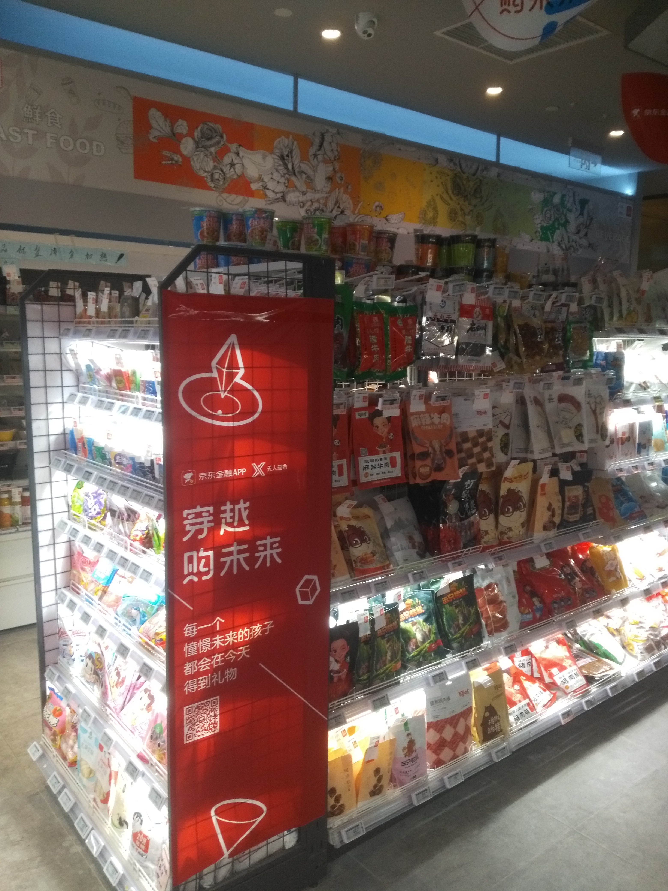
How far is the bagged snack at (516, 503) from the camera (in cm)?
252.5
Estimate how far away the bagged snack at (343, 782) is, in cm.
196.3
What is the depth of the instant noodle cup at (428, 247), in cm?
271.0
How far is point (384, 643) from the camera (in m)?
2.134
